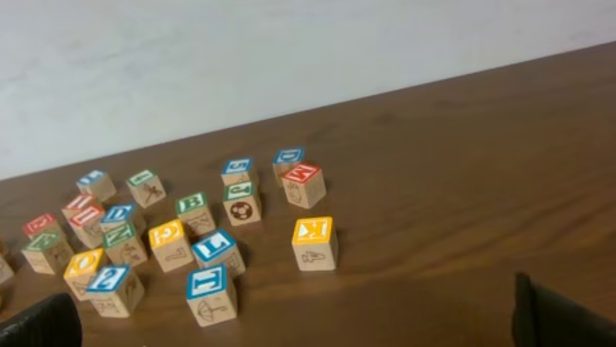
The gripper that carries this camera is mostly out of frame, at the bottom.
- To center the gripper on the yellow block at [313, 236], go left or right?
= right
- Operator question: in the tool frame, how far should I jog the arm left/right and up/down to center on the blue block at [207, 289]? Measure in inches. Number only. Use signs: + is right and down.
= -2.3, 5.2
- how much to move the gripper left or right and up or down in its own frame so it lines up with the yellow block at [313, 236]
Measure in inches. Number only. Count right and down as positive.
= 0.7, 4.4
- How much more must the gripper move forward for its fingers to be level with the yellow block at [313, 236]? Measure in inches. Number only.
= 8.2
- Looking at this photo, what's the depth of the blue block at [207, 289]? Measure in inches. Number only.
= 12.1
